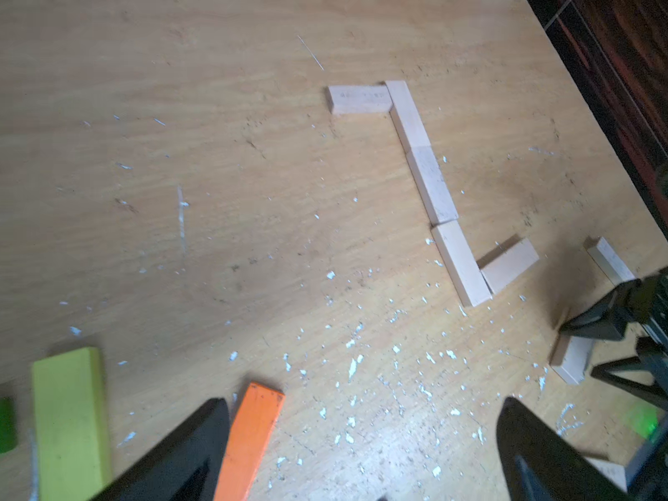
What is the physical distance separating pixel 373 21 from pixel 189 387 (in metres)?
0.46

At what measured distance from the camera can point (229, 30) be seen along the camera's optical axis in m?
0.32

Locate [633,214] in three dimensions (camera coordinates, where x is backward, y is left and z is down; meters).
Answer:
(-0.420, -0.491, -0.056)

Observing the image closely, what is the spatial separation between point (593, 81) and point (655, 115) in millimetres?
119

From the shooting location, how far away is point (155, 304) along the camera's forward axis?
23.0 cm

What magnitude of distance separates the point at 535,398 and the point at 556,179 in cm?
29.3

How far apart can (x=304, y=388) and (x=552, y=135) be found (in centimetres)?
50.0

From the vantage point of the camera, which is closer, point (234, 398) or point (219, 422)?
point (219, 422)

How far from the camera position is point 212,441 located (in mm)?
88

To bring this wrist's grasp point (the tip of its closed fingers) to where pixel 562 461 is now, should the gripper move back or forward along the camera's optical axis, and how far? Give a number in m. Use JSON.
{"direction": "back", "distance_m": 0.032}

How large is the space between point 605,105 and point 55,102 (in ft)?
2.57

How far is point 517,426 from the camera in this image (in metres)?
0.08

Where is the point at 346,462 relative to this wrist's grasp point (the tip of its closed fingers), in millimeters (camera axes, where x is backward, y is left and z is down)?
(-134, -3, 112)

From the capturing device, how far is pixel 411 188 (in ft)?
1.06

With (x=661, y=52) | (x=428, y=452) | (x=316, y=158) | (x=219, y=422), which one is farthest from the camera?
(x=661, y=52)

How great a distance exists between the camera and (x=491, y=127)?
38.7 centimetres

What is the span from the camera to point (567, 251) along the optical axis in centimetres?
35.7

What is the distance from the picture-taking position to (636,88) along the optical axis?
44.1cm

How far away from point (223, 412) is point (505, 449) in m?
0.09

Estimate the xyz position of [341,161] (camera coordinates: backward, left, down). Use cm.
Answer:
(-30.9, -1.0, -9.1)

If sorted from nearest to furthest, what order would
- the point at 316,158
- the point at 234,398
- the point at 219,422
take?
1. the point at 219,422
2. the point at 234,398
3. the point at 316,158

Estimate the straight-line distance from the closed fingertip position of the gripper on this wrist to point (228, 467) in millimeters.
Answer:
160

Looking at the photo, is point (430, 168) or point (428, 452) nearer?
point (428, 452)

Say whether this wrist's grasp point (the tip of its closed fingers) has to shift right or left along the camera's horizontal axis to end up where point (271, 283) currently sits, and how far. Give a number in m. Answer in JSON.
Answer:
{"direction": "left", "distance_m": 0.062}

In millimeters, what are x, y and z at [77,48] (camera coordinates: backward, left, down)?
(-273, 228, -169)

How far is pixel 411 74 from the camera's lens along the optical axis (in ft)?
1.23

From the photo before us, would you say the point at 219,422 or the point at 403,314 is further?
the point at 403,314
